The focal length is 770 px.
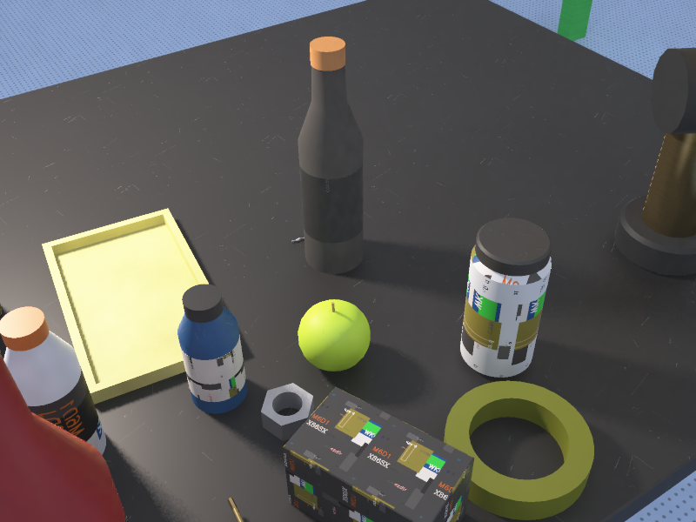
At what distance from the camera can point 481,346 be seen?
64.4cm

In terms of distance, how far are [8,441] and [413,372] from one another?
1.323 feet

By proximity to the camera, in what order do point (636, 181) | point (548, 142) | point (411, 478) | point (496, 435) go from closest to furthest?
point (411, 478), point (496, 435), point (636, 181), point (548, 142)

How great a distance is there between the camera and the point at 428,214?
84.6 cm

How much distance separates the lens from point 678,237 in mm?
754

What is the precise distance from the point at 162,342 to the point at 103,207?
0.776 feet

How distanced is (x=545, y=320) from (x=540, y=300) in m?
0.11

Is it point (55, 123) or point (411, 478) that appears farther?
point (55, 123)

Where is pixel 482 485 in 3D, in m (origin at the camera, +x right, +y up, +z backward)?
(0.098, -0.163, -0.559)

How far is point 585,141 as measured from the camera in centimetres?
95.6

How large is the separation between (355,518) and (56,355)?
237 mm

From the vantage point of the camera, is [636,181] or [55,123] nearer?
[636,181]

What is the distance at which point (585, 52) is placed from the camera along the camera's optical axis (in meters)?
1.14

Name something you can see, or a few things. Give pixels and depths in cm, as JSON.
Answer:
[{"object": "nut", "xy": [282, 402], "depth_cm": 63.8}, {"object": "bottle", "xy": [211, 351], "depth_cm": 59.3}]

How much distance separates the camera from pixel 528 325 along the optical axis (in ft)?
2.05

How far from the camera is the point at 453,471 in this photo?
20.23 inches

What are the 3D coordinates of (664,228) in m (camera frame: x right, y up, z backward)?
(0.310, 0.032, -0.753)

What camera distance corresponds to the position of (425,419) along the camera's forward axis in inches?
24.95
